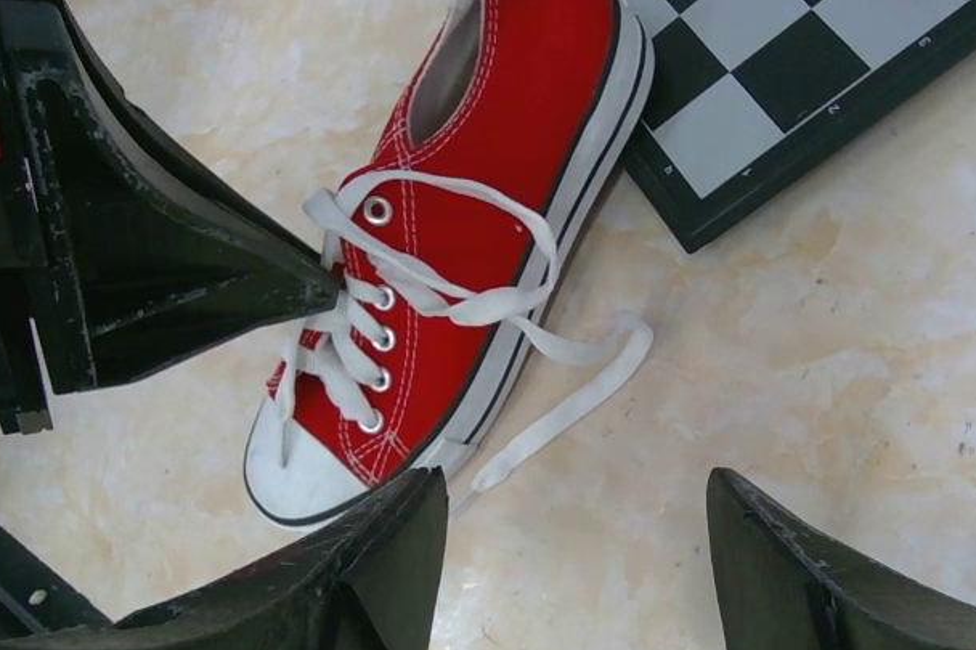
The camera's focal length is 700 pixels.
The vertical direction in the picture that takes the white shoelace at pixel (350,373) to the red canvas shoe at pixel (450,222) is up.
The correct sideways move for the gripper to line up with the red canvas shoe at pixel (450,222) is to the left.
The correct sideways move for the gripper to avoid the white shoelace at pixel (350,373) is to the right.
